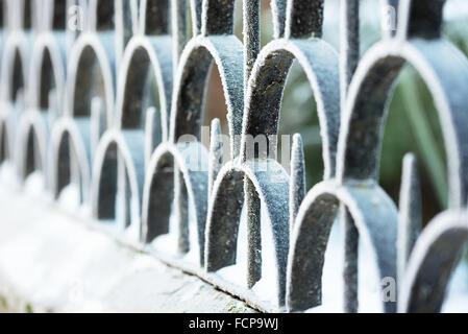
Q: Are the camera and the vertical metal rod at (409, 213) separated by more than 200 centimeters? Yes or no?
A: no
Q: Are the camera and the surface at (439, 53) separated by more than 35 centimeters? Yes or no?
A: yes
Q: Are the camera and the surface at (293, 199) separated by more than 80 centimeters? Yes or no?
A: yes
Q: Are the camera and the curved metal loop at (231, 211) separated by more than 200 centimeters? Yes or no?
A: no
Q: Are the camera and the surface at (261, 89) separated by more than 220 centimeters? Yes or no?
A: no
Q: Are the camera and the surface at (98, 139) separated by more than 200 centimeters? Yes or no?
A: no
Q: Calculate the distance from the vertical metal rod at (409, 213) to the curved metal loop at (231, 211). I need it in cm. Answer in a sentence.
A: The vector from the vertical metal rod at (409, 213) to the curved metal loop at (231, 211) has a length of 30.9 centimeters.
